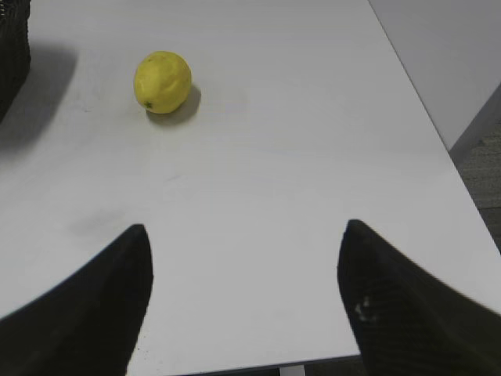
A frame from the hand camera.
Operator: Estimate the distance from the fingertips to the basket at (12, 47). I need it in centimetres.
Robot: 40.0 cm
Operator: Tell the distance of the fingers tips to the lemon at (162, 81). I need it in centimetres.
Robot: 30.9 cm
